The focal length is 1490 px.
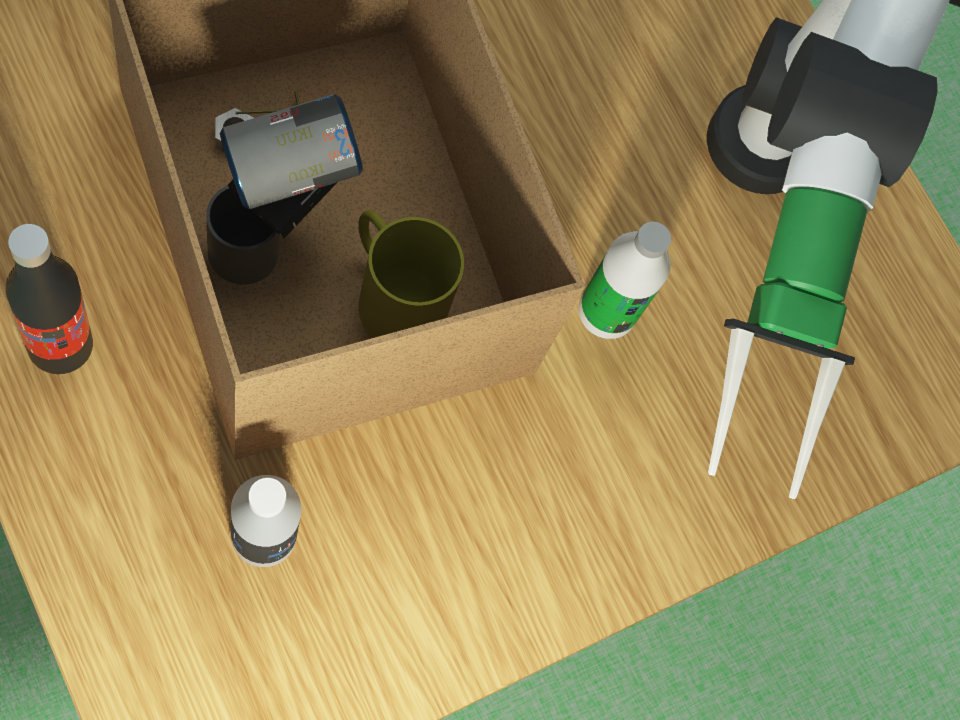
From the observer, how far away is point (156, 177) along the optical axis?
1354 mm

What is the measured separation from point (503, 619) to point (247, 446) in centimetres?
28.1

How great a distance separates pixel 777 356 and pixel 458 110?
1.318 feet

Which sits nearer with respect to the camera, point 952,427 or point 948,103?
point 952,427

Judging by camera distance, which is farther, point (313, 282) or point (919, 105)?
point (313, 282)

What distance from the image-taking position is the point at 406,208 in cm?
148.0

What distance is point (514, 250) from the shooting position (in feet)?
4.536

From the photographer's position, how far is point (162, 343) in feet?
4.582

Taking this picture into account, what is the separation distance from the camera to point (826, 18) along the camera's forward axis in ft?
4.218

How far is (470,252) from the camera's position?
1475 mm

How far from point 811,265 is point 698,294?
425mm

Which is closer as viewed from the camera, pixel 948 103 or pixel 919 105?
pixel 919 105

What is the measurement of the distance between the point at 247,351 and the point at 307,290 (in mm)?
85

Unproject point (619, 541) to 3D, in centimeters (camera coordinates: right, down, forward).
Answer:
(13.1, 17.1, 140.1)

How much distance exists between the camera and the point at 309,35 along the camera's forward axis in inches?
58.86

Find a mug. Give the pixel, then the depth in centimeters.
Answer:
(239, 233), 143.9 centimeters

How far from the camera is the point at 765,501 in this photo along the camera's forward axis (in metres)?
1.437

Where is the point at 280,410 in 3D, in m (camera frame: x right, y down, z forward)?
(-0.171, 0.043, 1.274)
